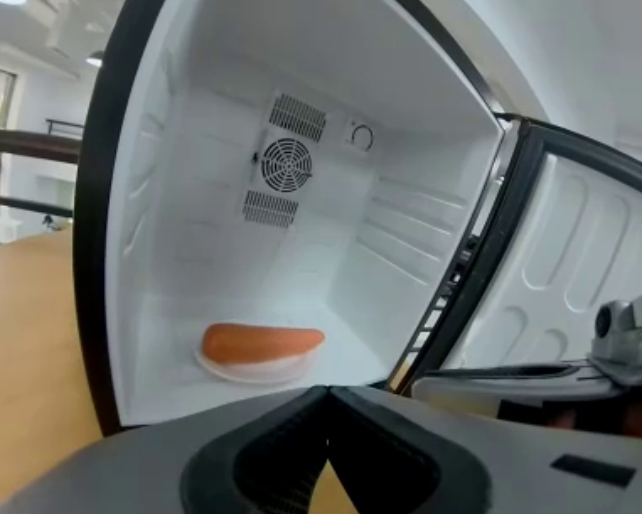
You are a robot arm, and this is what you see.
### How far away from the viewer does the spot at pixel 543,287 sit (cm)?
Approx. 25.0 centimetres.

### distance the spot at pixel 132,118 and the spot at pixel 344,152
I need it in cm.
Approx. 34.8 centimetres.

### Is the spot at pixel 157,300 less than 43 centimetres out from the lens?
Yes.

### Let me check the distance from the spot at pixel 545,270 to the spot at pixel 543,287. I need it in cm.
Approx. 2.1 centimetres.

